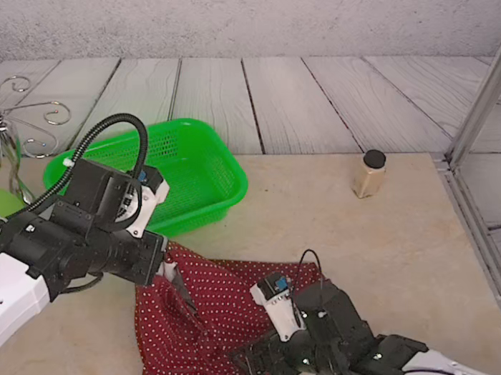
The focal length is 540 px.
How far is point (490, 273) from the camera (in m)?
1.056
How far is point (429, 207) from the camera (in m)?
1.142
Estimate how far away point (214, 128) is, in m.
1.210
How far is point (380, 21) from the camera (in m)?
1.021
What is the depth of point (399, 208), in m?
1.140
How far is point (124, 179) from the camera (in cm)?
60.2
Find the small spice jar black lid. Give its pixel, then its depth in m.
(366, 185), 1.124 m
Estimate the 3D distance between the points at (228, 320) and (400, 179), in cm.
58.5
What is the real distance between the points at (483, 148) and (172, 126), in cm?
67.9
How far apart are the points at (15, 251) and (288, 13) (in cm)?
72.9
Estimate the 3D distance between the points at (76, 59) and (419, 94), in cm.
72.6
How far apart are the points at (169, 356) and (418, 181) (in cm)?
70.6
